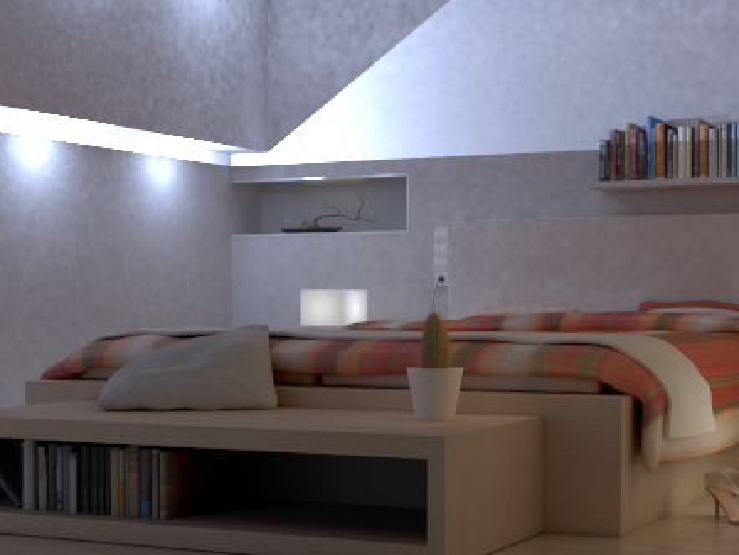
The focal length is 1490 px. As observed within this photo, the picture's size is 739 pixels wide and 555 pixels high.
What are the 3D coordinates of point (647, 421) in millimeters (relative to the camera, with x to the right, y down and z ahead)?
(718, 372, 3836)

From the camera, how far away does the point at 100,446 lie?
3.85 m

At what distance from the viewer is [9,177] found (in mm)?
6305

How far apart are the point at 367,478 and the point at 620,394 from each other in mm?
711

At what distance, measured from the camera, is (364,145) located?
7.53m

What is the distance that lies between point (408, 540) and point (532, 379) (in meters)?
0.80

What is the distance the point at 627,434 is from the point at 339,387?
873 mm

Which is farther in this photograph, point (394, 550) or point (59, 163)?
point (59, 163)

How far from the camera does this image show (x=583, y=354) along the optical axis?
13.0 ft

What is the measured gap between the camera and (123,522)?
145 inches

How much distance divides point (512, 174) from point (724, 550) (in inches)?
149

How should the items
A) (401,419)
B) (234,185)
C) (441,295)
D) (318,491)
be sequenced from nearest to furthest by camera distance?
(401,419) < (318,491) < (441,295) < (234,185)

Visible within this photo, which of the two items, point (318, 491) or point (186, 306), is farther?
point (186, 306)

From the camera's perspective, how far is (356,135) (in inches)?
297

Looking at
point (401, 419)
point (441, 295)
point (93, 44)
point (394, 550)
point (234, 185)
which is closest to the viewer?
point (394, 550)

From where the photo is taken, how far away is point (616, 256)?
6820 millimetres

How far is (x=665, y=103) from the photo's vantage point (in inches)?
269

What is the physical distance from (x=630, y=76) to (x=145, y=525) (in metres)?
4.00

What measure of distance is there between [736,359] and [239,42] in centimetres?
355

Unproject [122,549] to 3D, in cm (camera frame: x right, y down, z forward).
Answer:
(-60, 66, 362)

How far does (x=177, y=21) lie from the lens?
23.1 ft

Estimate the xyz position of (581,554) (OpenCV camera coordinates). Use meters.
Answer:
(0.51, 0.66, 3.53)

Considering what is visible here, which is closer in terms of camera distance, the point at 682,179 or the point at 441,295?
the point at 682,179
